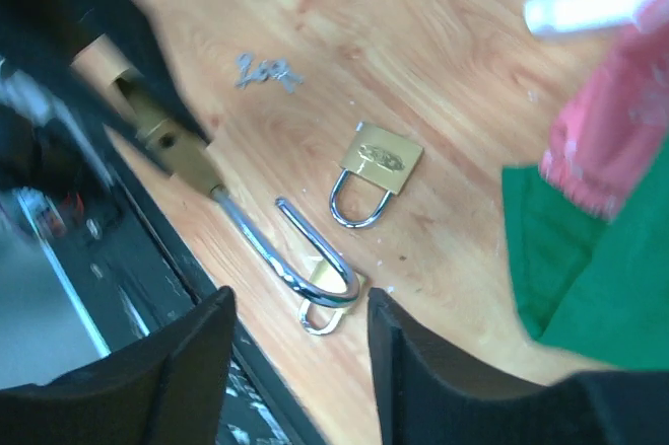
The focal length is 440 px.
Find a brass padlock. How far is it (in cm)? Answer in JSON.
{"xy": [382, 157], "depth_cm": 41.2}
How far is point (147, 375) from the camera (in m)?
0.075
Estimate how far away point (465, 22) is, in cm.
42.4
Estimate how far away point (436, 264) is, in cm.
39.7
